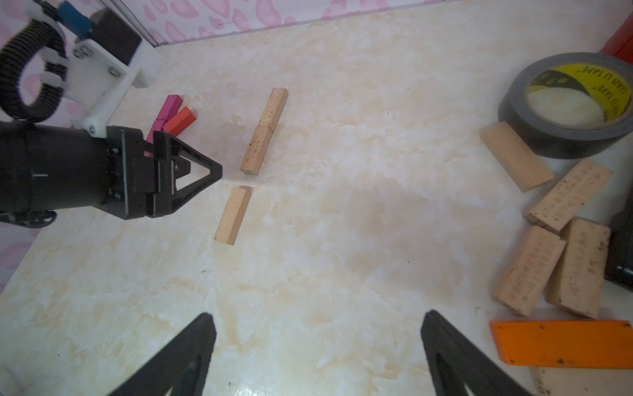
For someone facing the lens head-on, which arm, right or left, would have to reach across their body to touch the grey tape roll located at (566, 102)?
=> right
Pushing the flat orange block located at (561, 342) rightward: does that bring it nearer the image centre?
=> no
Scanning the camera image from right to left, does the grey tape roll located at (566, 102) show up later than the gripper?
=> no
